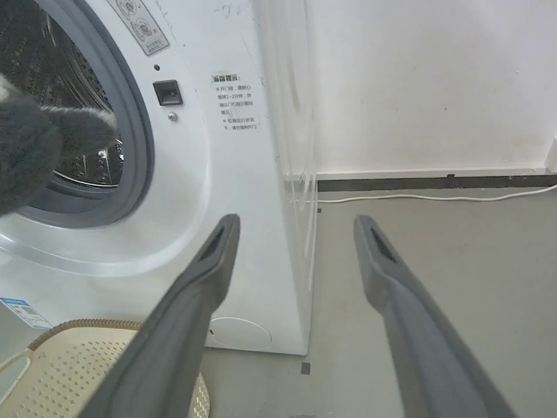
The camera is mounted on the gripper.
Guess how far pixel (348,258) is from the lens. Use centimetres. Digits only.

70.5

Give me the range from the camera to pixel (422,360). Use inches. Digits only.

2.4

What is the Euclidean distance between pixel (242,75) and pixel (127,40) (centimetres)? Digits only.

11.2

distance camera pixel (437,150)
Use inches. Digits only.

30.2

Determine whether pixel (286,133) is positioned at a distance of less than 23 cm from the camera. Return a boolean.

false

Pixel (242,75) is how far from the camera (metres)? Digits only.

0.246

